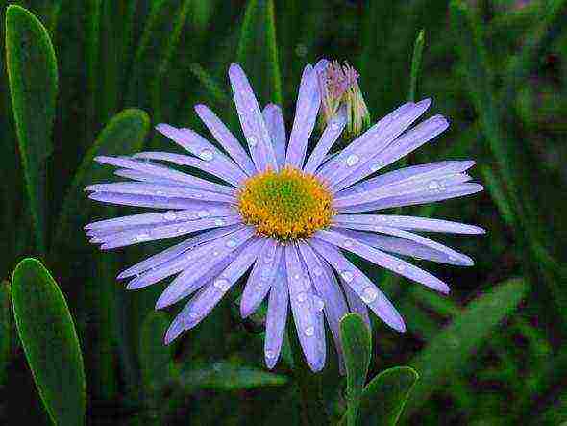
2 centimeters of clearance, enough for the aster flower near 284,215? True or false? False.
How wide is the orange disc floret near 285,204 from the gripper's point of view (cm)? 1.1 centimeters.
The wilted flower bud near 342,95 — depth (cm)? 17.7 centimeters.
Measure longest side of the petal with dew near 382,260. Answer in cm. 1.6 centimeters.
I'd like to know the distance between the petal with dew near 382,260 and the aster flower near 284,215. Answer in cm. 1.7 centimeters.
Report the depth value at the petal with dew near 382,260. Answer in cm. 15.6 centimeters.
